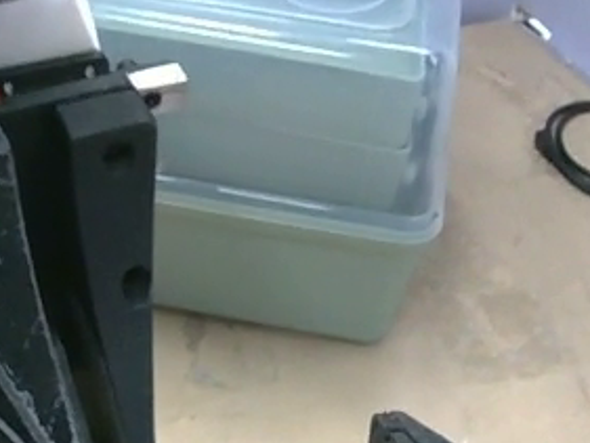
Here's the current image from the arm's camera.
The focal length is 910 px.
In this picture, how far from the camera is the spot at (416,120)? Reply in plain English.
The z-distance from the camera to the spot at (416,120) is 19.2 in.
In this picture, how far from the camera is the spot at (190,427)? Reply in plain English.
The z-distance from the camera to the spot at (190,427) is 20.8 in.
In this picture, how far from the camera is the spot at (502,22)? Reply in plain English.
The z-distance from the camera to the spot at (502,22) is 37.1 in.
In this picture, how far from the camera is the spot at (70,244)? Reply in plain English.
The z-distance from the camera to the spot at (70,244) is 8.2 in.
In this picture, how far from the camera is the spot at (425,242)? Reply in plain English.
The z-distance from the camera to the spot at (425,242) is 20.0 in.
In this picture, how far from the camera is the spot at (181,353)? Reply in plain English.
The z-distance from the camera to the spot at (181,353) is 22.4 in.
